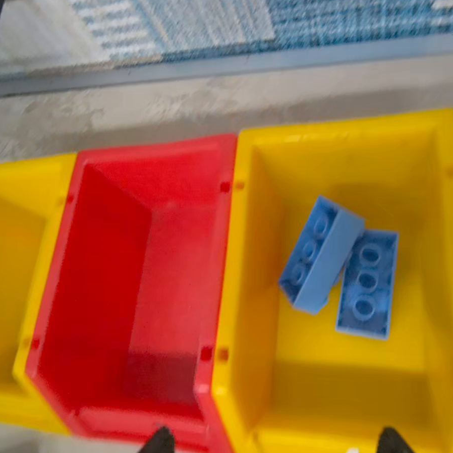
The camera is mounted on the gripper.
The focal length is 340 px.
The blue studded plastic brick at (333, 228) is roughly 3.3 cm across.
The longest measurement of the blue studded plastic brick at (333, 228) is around 6.2 cm.
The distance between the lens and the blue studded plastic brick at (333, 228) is 20.1 cm.
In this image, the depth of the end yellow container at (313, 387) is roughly 22.6 cm.
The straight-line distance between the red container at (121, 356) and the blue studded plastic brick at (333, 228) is 18.7 cm.
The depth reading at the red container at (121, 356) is 26.4 cm.
